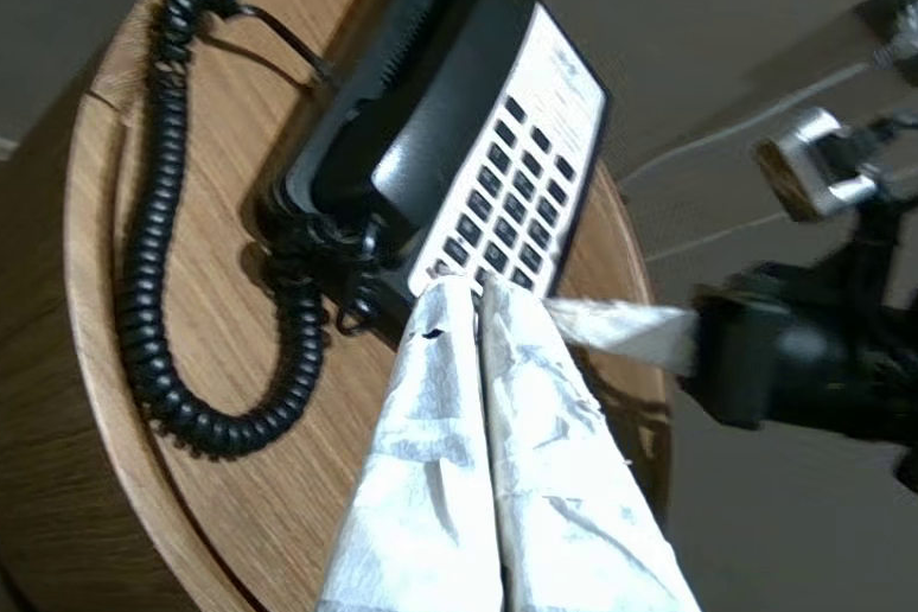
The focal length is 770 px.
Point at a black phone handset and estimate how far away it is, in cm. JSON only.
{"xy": [349, 203], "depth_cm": 30.0}
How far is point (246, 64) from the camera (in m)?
0.34
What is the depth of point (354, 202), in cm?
29.9
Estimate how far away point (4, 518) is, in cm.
32.8
